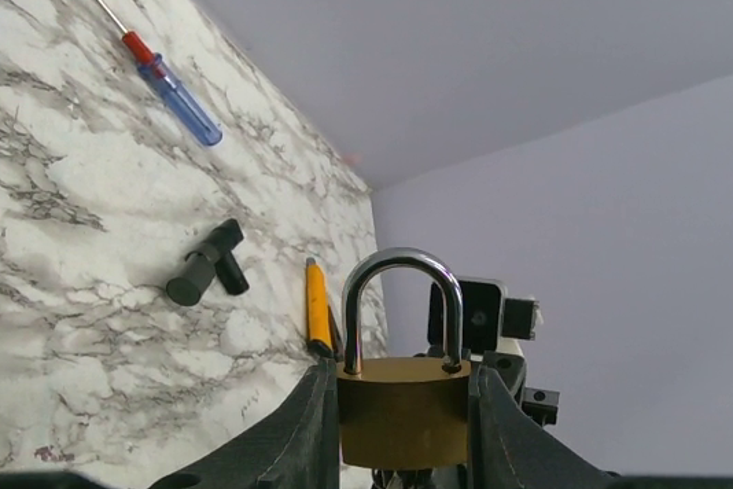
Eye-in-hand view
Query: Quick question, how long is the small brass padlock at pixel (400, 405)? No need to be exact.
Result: approximately 60 mm
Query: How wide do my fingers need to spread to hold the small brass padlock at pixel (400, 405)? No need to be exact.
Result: approximately 31 mm
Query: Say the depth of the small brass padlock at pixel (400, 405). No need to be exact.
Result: approximately 137 mm
